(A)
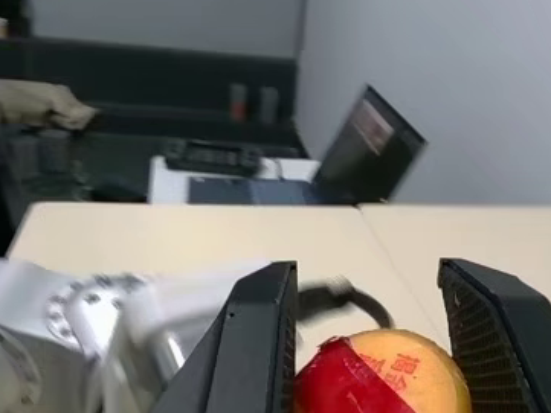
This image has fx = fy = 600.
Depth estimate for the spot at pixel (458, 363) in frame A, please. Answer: Roughly 8.9cm from the viewpoint.
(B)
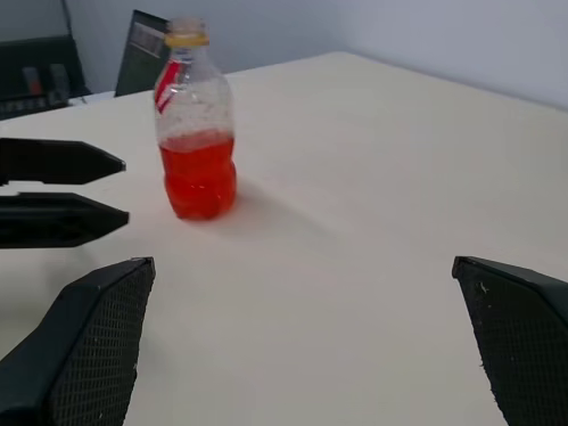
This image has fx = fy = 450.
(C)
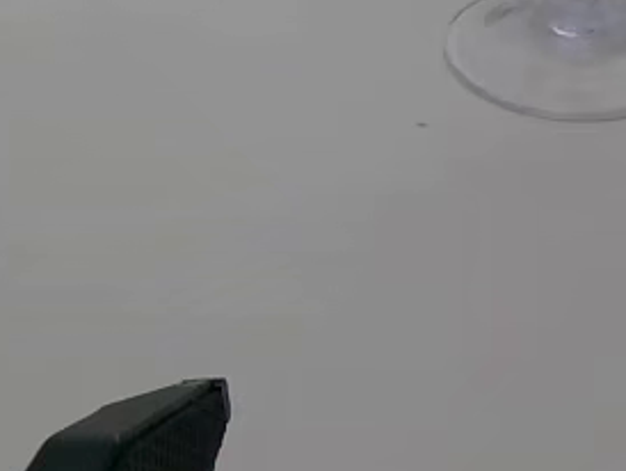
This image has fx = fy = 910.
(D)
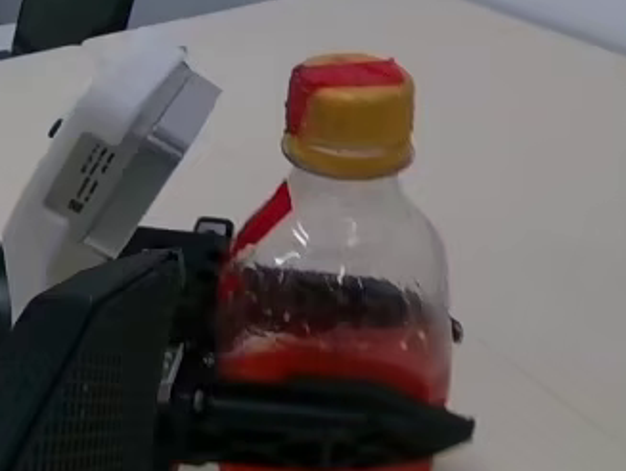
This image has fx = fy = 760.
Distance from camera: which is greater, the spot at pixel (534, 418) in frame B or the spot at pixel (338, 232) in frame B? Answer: I think the spot at pixel (338, 232) in frame B.
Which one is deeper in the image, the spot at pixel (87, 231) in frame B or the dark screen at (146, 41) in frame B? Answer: Probably the dark screen at (146, 41) in frame B.
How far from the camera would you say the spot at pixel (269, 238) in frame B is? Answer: About 35.9cm.
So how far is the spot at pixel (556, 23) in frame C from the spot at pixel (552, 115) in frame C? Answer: Best guess: 3.9cm.
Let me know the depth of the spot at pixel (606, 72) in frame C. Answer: About 24.1cm.
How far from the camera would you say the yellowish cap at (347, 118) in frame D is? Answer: Its depth is about 16.4cm.
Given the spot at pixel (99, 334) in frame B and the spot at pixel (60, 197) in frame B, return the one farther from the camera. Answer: The spot at pixel (60, 197) in frame B is further.
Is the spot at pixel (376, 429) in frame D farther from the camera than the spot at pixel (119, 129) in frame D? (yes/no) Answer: Yes.
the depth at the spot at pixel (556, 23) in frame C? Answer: Somewhere near 25.6cm.
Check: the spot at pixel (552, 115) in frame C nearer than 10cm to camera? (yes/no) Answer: No.
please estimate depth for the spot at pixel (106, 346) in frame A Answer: Approximately 21.1cm.
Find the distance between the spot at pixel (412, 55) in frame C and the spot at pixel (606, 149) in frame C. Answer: Close to 6.3cm.
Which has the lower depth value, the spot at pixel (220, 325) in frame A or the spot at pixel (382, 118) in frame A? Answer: The spot at pixel (220, 325) in frame A is nearer.
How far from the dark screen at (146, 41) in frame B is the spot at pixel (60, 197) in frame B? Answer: That's roughly 83.7cm.
